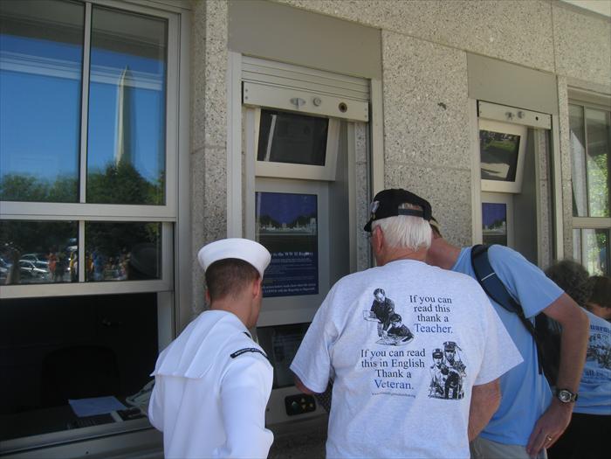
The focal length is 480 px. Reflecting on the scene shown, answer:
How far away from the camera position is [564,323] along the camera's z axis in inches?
81.0

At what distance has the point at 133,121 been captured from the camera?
8.61 feet

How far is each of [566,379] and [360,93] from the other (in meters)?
1.95

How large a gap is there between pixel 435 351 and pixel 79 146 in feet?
6.55

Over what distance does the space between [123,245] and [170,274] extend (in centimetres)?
29

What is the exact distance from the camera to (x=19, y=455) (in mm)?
2207

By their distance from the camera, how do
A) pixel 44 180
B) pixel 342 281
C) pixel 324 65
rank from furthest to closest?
pixel 324 65, pixel 44 180, pixel 342 281

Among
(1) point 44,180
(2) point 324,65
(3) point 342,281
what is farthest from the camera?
(2) point 324,65

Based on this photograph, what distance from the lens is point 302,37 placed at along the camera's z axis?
2797 millimetres

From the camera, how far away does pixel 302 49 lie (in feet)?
9.16

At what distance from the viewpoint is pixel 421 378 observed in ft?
5.16

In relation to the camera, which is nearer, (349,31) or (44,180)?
(44,180)

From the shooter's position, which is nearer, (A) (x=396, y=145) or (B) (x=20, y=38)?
(B) (x=20, y=38)

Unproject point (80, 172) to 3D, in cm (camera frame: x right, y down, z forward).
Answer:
(-113, -29, 244)

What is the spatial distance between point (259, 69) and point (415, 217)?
1.34 m

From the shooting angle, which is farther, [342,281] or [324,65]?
[324,65]

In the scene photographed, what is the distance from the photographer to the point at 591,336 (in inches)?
104

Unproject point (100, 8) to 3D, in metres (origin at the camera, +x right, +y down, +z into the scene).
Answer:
(-1.07, -1.15, 2.52)

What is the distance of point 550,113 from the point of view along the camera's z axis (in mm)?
3951

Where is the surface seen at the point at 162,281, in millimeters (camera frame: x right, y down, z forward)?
(-775, 284, 2627)

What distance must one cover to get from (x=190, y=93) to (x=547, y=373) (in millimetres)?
2354

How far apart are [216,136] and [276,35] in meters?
0.70

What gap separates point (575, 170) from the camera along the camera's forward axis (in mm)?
4492
